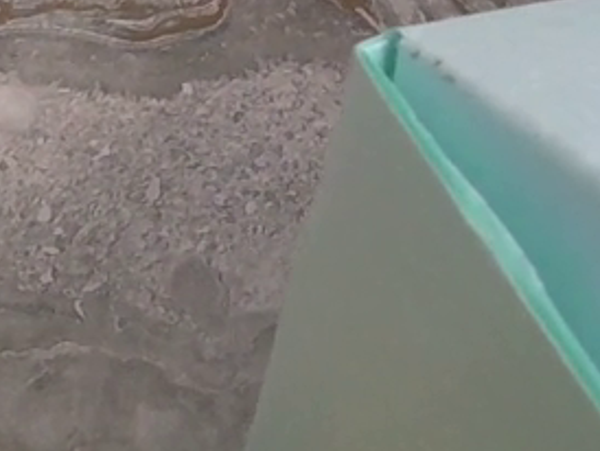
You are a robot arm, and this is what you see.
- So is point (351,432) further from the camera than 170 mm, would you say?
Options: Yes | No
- No
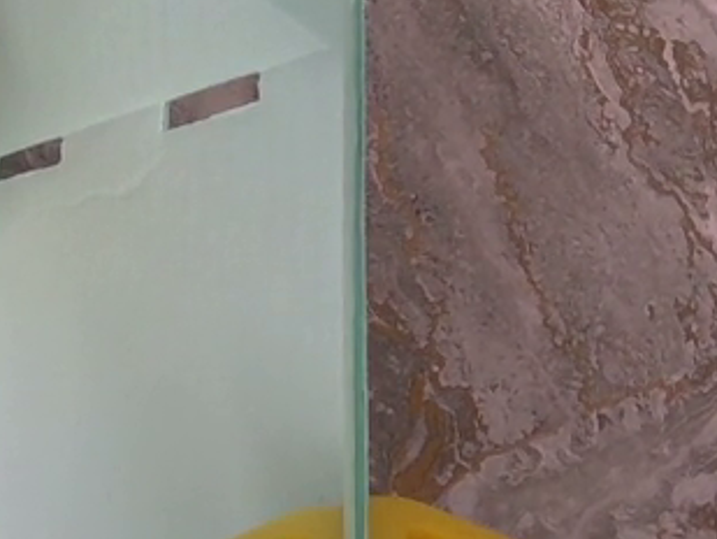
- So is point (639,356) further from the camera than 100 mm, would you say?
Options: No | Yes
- Yes
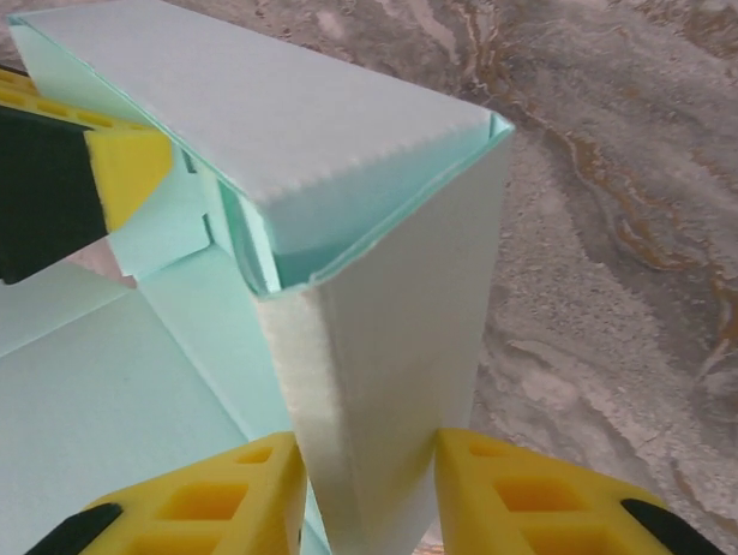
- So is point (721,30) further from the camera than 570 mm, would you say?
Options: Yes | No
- No
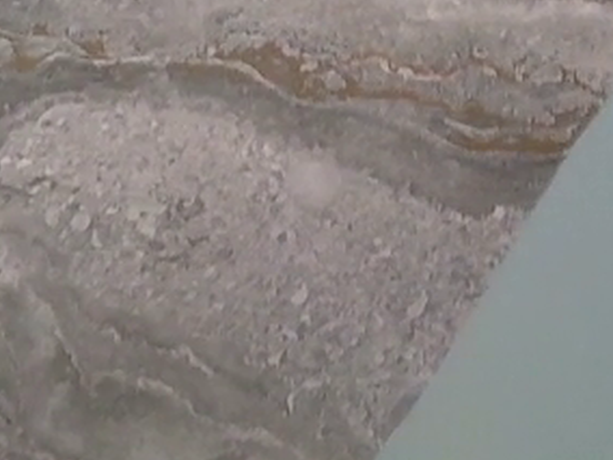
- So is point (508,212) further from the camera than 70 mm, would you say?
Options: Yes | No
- Yes
